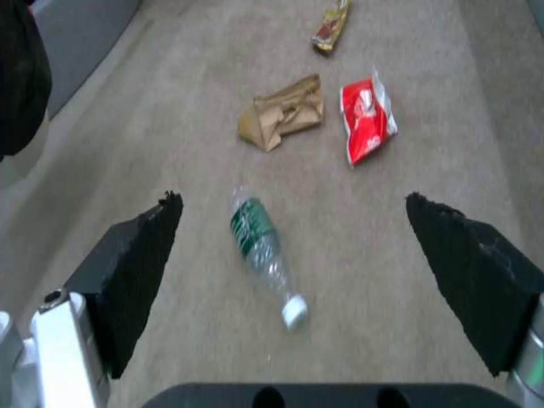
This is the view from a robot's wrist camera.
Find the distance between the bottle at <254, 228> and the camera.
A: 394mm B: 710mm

A: 394mm

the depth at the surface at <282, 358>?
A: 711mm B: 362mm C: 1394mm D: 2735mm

B: 362mm

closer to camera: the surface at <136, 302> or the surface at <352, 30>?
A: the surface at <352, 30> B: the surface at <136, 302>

B: the surface at <136, 302>

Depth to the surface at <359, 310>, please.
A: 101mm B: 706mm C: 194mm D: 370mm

D: 370mm

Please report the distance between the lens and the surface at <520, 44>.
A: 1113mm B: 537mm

B: 537mm

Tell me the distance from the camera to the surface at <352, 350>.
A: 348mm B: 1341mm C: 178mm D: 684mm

A: 348mm

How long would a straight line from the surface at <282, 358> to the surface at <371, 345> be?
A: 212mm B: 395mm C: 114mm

C: 114mm

